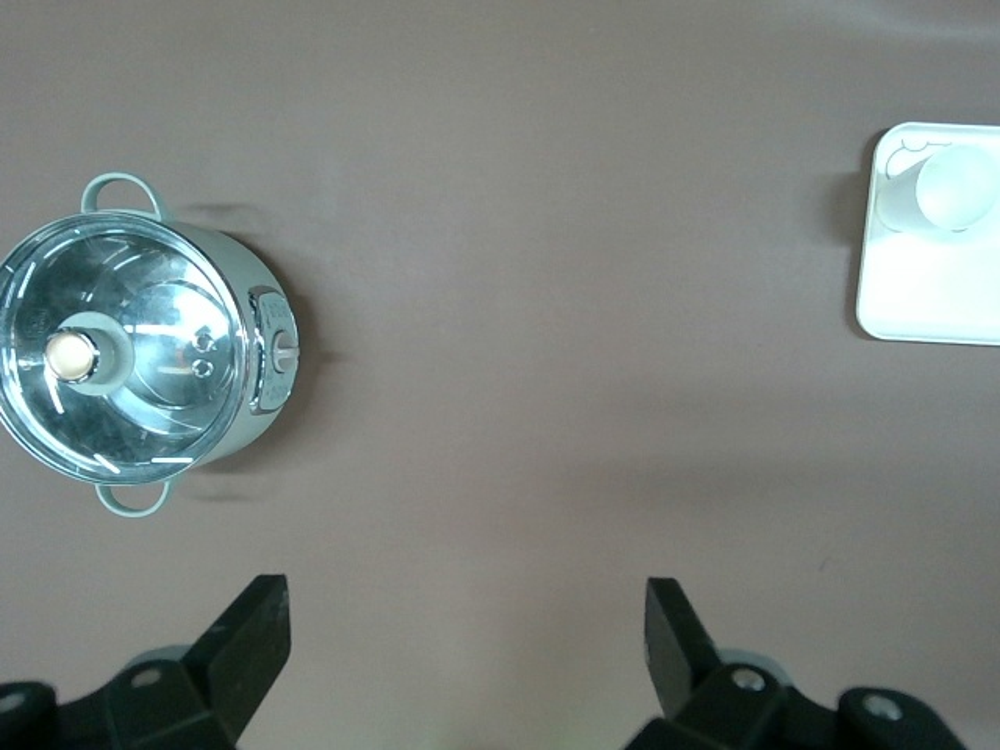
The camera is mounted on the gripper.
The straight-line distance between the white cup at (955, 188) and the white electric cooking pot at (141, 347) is 80 centimetres.
